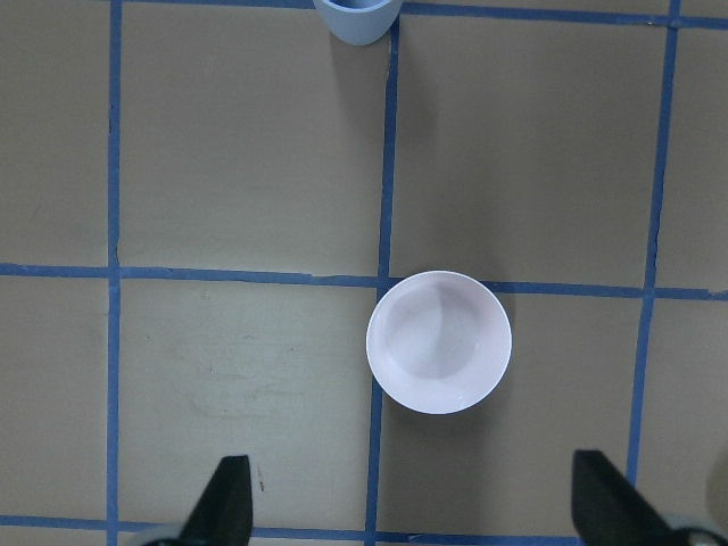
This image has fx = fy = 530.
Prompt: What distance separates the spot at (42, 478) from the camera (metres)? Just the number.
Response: 0.483

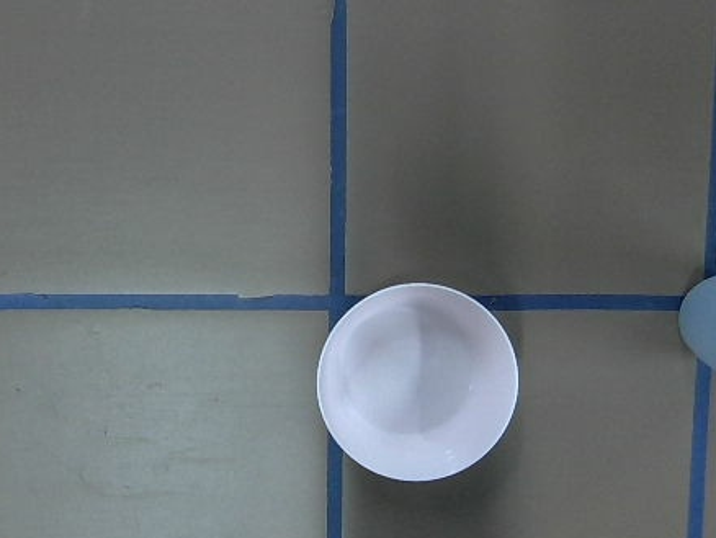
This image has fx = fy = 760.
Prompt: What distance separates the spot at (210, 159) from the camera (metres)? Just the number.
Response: 0.479

